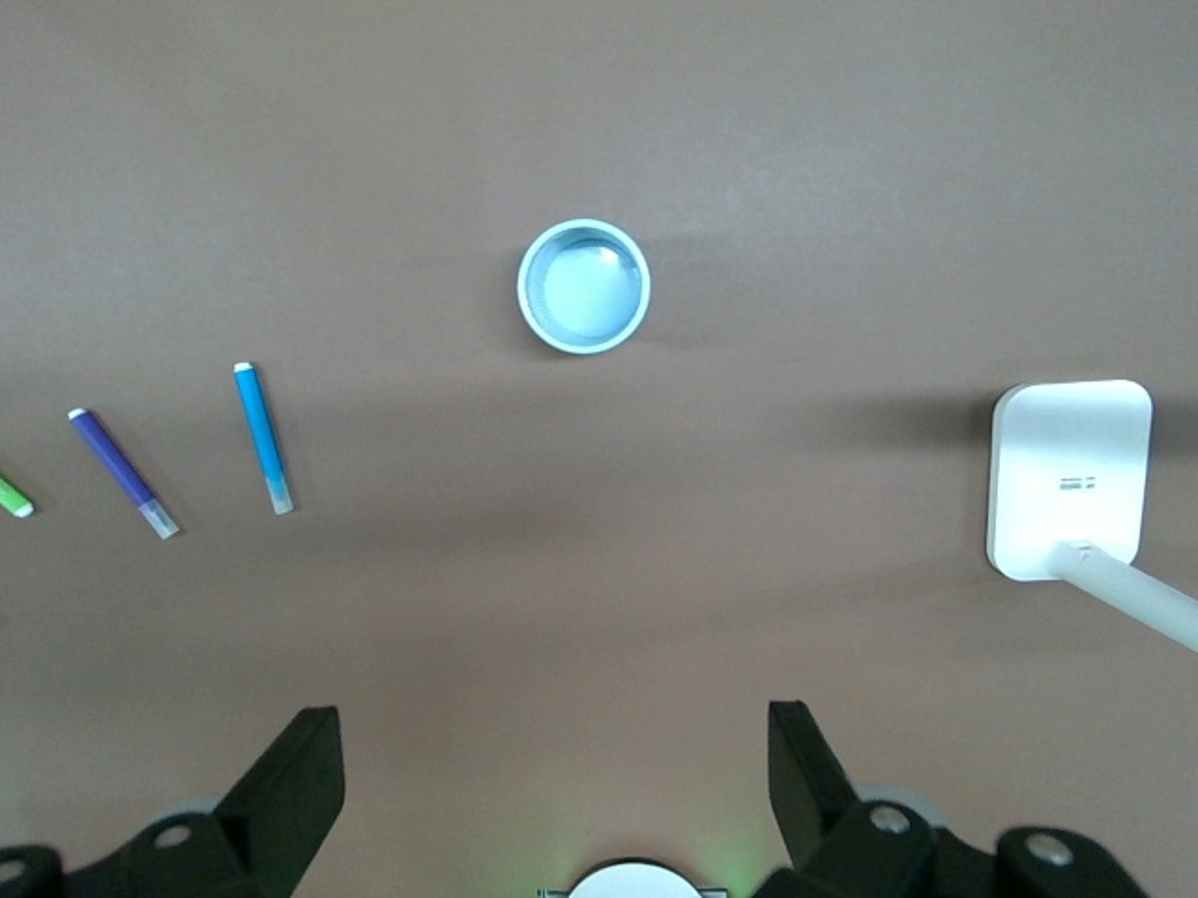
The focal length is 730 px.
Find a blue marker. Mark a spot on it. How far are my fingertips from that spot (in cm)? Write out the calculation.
Where the fingertips would meet: pixel (555, 715), depth ≈ 16.4 cm
Blue marker: pixel (244, 373), depth ≈ 60.2 cm
Forward = object depth - fingertip depth = 60.2 - 16.4 = 43.8 cm
Right of the fingertips ≈ -28.9 cm
Down from the fingertips ≈ -12.5 cm
Total distance = √(forward² + right² + down²) = √(43.8² + (-28.9)² + (-12.5)²) = 53.9 cm
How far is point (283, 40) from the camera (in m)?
0.552
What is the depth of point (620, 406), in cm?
60.9
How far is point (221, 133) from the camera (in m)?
0.570
